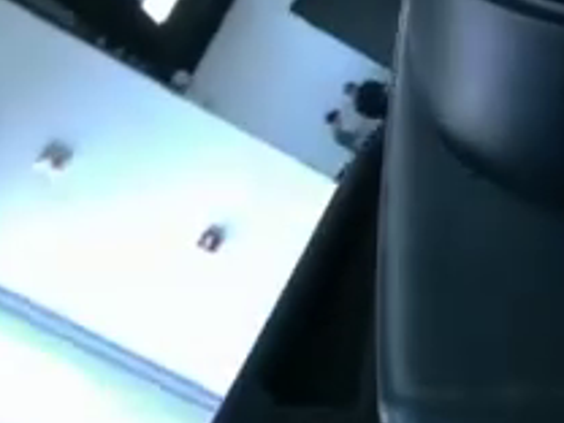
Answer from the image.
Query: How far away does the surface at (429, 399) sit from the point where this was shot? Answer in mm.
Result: 66 millimeters
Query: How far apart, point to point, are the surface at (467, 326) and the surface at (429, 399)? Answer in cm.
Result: 0.6 centimeters
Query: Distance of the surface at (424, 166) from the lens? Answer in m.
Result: 0.077 meters
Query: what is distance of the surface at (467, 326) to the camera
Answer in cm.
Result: 6.8 centimeters
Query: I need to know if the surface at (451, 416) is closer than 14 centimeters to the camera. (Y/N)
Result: Y
